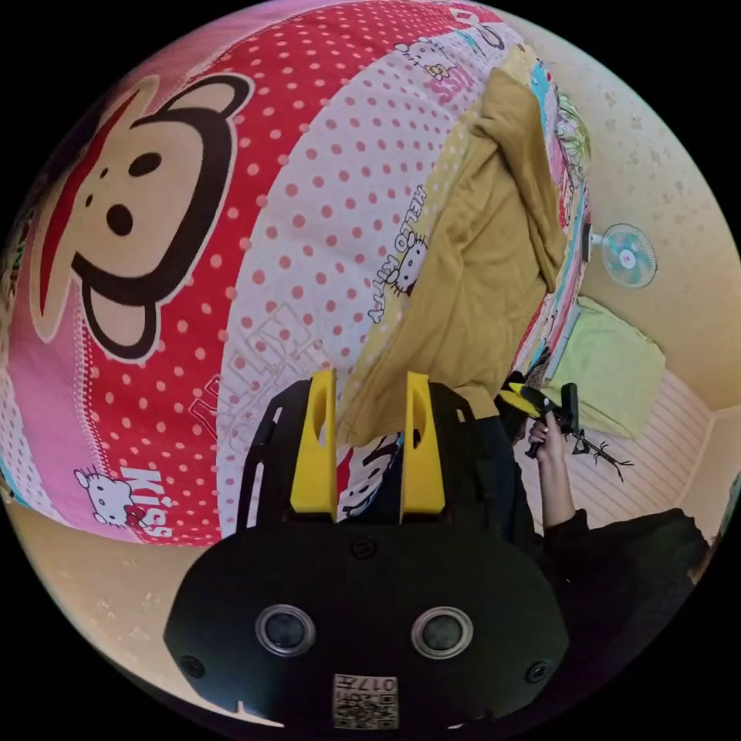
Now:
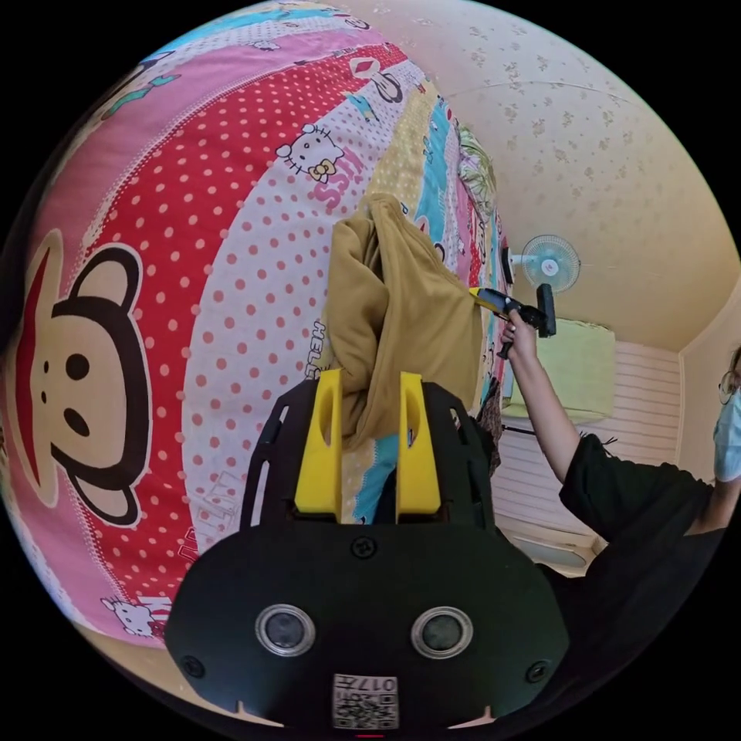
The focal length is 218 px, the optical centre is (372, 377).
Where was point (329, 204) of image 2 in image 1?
[442, 97]
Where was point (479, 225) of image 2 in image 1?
[569, 187]
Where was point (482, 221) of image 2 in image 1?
[573, 184]
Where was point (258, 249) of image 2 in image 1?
[376, 103]
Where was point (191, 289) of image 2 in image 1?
[305, 111]
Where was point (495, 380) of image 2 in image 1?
[547, 350]
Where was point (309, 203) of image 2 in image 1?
[424, 90]
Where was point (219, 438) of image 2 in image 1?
[290, 258]
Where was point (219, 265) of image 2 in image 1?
[338, 102]
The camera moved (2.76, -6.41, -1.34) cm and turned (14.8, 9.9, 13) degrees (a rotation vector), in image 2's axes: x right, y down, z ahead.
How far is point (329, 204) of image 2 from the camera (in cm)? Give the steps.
Match in image 1: (442, 97)
Lens distortion: too large to triangulate
Estimated depth ≈ 16.0 cm
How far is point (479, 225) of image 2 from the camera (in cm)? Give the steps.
Match in image 1: (569, 187)
Lens distortion: too large to triangulate
Estimated depth ≈ 56.3 cm
